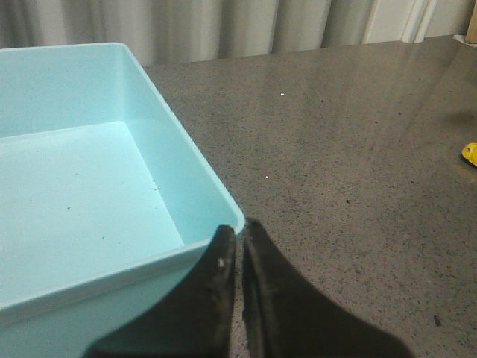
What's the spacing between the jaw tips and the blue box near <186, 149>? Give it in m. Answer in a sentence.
From the fingertips, the distance to the blue box near <186, 149> comes to 0.168m.
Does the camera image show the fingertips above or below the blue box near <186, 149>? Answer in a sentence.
The fingertips appear below the blue box near <186, 149> in the camera image.
